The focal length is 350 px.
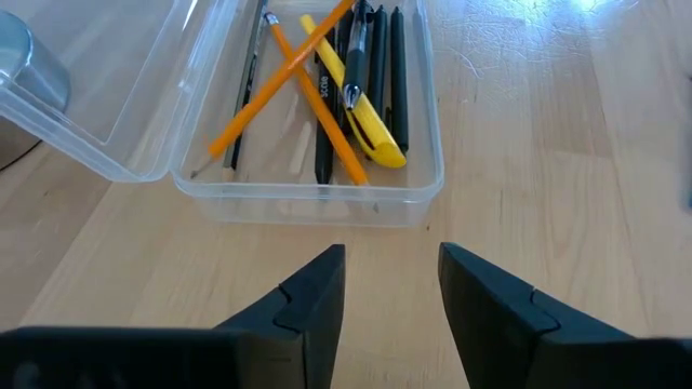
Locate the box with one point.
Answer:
(315,200)

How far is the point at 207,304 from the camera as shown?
0.158m

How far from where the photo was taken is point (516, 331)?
0.061 m

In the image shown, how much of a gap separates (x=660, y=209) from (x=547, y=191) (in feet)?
0.191

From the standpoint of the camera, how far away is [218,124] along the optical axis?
0.682 ft

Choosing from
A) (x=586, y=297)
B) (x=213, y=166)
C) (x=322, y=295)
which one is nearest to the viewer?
(x=322, y=295)

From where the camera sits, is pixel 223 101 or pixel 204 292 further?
pixel 223 101

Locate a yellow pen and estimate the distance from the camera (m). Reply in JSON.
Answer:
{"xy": [362, 120], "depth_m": 0.190}

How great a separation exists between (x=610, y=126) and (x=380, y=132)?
0.487 ft

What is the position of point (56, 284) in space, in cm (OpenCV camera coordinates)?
(-13.6, 4.0, 16.1)

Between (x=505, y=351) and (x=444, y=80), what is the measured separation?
7.99 inches

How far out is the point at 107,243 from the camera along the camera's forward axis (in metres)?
0.171

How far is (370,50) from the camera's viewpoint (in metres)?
0.236

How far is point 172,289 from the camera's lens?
0.161 metres

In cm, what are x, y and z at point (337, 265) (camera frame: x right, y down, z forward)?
(-0.3, 1.7, 8.9)

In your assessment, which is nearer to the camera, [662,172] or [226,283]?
[226,283]

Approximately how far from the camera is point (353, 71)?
19.7 cm

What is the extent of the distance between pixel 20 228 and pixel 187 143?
0.299ft

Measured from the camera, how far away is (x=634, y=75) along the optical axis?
9.51 inches
